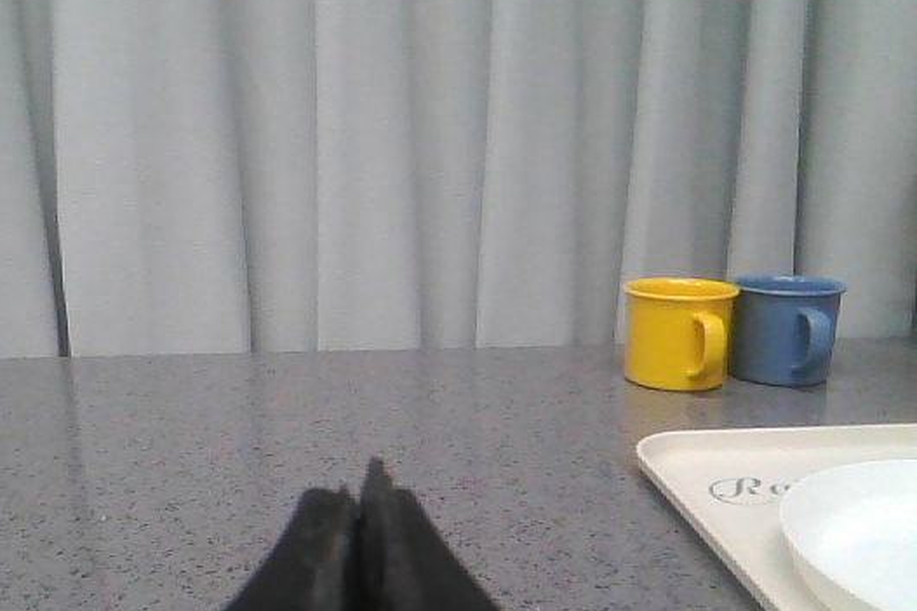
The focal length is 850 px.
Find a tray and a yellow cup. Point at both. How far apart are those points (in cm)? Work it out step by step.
Tray: at (726, 479), depth ~ 43.7 cm
Yellow cup: at (679, 315), depth ~ 57.4 cm
Difference in the image plane ~ 9.3 cm
Depth difference = 57.4 - 43.7 = 13.7 cm
Distance = sqrt(difference in the image plane**2 + depth difference**2) = sqrt(9.3**2 + 13.7**2) = 16.6 cm
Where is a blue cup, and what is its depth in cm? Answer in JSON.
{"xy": [787, 314], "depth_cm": 58.1}
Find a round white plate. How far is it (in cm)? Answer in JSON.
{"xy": [850, 516], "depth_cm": 37.9}
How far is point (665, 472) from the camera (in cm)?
44.4
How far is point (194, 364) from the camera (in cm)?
69.5
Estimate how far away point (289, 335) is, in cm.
73.2
